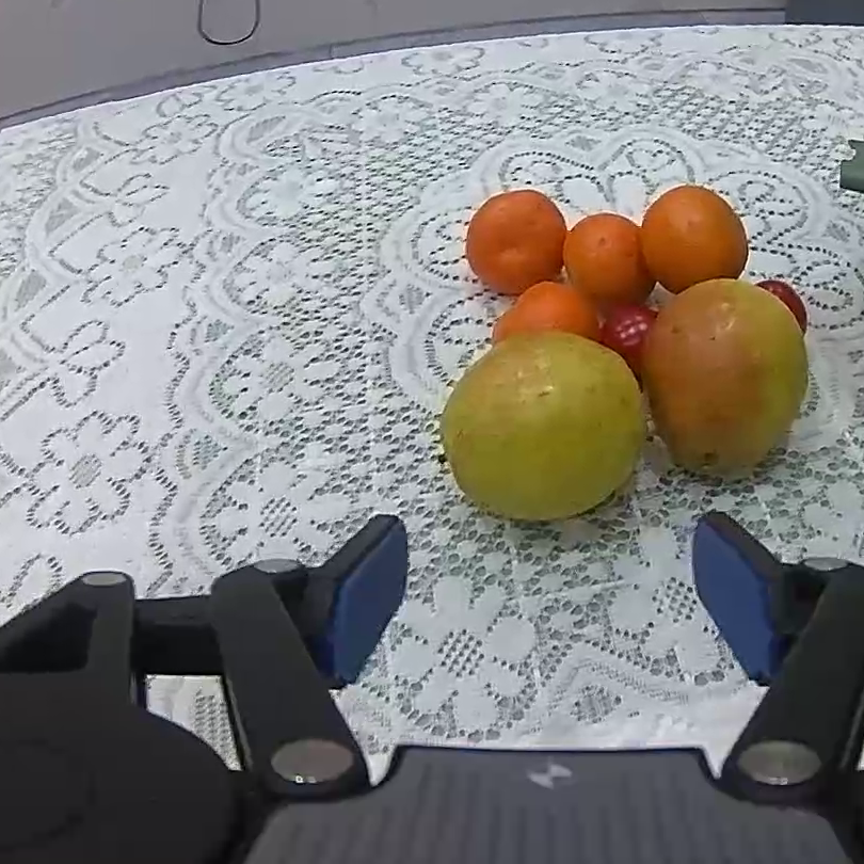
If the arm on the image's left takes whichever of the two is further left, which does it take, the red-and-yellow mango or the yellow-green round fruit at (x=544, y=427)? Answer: the yellow-green round fruit
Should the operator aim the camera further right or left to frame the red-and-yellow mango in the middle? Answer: right
